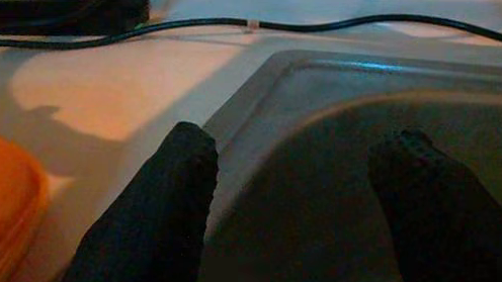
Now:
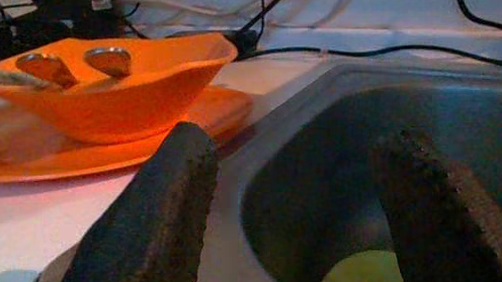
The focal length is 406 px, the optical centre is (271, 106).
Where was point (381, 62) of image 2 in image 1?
[348, 45]
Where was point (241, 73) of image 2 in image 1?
[107, 71]
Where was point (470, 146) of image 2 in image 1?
[500, 195]
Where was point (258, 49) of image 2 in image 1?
[149, 21]
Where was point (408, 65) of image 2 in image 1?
[394, 52]
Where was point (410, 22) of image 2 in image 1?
out of view
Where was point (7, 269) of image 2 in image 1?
out of view
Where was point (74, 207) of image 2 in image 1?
out of view
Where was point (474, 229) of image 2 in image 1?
on the gripper
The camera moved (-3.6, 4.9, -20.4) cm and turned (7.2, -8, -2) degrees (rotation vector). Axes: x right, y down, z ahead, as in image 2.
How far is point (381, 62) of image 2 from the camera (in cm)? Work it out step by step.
Same point in image 1: (348, 45)
Lens distortion: small
Corrected for the turn = (348, 45) rotated by (-7.2, 8, 2) degrees = (409, 99)
Shift in y = 99 - 62 = 37 px
Pixels from centre = 99 - 106 = -7 px
Depth = (focal length * move down - pixels from centre * move ahead) / shift = (406 * 4.9 - (-7) * (-20.4)) / 37 = (1989.4 - 142.8) / 37 = 1846.6 / 37 = 49.9 cm
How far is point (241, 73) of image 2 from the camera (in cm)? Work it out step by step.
Same point in image 1: (107, 71)
Lens distortion: small
Corrected for the turn = (107, 71) rotated by (-7.2, 8, 2) degrees = (171, 118)
Shift in x = 171 - 241 = -70 px
Pixels from centre = 171 - 271 = -100 px
Depth = (focal length * move right - pixels from centre * move ahead) / shift = (406 * (-3.6) - (-100) * (-20.4)) / (-70) = (-1461.6 - 2040) / (-70) = -3501.6 / (-70) = 50.0 cm
